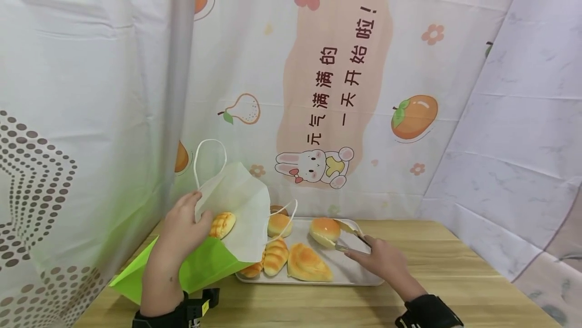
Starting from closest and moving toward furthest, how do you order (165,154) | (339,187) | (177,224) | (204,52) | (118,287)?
1. (177,224)
2. (118,287)
3. (204,52)
4. (165,154)
5. (339,187)

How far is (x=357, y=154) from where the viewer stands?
0.67 meters

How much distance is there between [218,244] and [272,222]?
1.018 feet

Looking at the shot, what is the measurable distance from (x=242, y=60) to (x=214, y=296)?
570 millimetres

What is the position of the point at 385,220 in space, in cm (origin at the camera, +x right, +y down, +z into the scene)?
(36.9, 23.5, 79.2)

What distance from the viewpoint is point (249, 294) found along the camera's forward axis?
0.48 metres

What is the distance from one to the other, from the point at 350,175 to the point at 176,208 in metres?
0.53

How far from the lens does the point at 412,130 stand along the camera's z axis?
649 millimetres

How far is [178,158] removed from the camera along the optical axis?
2.018ft

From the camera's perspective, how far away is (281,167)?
677mm

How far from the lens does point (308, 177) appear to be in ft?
2.29

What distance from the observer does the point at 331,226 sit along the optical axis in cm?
63.8

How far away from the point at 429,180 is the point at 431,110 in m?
0.27

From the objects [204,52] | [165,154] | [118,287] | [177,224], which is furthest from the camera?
[165,154]

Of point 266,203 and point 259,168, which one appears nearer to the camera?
point 266,203

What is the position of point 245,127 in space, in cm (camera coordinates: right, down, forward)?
(-12.0, -11.8, 62.2)

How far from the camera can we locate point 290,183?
0.71 m

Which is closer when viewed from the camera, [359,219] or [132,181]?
[132,181]

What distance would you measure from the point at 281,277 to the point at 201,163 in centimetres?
45.3

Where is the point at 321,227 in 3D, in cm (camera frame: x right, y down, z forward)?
(10.3, 21.1, 63.2)

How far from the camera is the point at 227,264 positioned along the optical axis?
1.212ft

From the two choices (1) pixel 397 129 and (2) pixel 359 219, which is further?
(2) pixel 359 219

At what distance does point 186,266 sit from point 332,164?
48.2 cm
